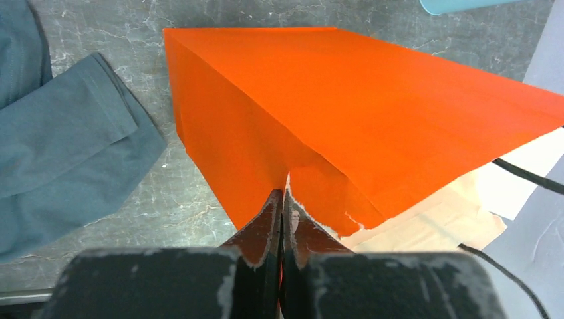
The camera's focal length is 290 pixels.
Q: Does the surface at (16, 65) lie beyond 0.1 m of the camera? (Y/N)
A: Y
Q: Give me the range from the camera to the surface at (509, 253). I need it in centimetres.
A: approximately 67.3 cm
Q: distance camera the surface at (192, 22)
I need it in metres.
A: approximately 0.317 m
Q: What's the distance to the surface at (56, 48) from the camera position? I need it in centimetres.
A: approximately 26.9 cm
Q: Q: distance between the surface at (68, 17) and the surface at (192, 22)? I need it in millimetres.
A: approximately 113 mm
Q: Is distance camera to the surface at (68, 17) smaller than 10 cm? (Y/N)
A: N
